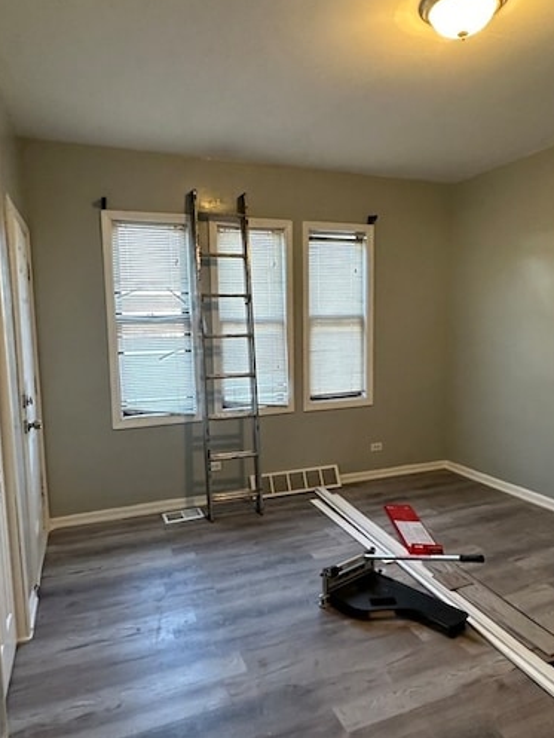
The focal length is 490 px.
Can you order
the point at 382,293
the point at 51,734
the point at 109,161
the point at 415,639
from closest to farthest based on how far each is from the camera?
the point at 51,734, the point at 415,639, the point at 109,161, the point at 382,293

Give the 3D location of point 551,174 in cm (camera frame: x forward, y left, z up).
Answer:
(354, -200, 140)

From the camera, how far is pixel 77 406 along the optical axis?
3.56 meters

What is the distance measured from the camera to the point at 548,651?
6.72 ft

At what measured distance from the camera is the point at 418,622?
7.60ft

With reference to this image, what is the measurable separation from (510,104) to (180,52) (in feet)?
6.20

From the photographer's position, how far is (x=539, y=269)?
3.66m

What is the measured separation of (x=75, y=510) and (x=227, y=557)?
1.29 meters

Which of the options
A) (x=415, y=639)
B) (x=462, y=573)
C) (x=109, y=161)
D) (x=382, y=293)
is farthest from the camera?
(x=382, y=293)

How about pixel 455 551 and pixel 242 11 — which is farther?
pixel 455 551

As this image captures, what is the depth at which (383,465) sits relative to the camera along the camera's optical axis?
449 cm

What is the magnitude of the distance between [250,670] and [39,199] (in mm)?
3119

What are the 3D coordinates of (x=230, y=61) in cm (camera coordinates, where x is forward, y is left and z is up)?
(238, 21, 145)

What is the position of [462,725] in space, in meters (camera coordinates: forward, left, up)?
(1.71, -0.67, -1.27)

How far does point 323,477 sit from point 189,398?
1.33 m

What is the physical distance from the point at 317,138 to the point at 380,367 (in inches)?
78.4

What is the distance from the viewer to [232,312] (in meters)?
3.87

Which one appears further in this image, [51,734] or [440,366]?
[440,366]

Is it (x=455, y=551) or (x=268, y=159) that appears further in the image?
(x=268, y=159)

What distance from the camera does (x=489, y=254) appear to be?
4133 millimetres

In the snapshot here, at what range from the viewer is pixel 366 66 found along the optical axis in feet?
7.95

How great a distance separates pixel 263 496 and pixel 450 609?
1900 millimetres

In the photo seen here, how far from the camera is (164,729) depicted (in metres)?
1.74
